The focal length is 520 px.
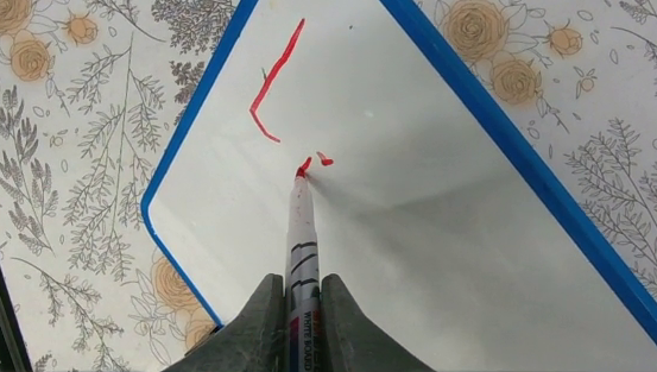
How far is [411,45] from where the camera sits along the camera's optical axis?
0.462 ft

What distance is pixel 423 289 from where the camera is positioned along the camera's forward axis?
18.2 cm

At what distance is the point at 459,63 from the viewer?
0.455 ft

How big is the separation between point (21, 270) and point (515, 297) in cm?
30.3

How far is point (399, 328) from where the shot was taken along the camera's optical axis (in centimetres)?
19.8

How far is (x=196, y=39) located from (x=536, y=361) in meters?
0.269

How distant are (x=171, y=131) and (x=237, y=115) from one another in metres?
0.146

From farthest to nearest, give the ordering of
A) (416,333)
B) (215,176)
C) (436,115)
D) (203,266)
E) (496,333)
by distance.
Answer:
(203,266) > (215,176) > (416,333) > (496,333) > (436,115)

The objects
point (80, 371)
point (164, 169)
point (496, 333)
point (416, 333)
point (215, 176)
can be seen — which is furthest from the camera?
point (80, 371)

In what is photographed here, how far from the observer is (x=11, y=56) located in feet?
1.085

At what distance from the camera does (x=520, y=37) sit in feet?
1.073

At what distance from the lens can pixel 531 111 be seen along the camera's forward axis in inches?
12.72

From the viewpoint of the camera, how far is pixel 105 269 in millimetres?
318

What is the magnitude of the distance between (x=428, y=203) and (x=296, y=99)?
0.055 metres

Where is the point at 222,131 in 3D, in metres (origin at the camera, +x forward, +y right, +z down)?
(0.204, -0.042, -0.021)

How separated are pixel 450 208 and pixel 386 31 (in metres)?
0.055

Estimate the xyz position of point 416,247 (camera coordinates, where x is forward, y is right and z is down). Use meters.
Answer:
(0.175, 0.030, 0.021)

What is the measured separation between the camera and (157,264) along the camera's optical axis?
12.56 inches

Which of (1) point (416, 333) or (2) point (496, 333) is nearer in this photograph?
(2) point (496, 333)

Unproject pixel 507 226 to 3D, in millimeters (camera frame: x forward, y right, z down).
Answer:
(148, 51, 12)

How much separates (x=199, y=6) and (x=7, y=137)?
15.1 centimetres

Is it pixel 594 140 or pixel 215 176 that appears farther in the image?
pixel 594 140

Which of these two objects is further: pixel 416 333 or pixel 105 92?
pixel 105 92
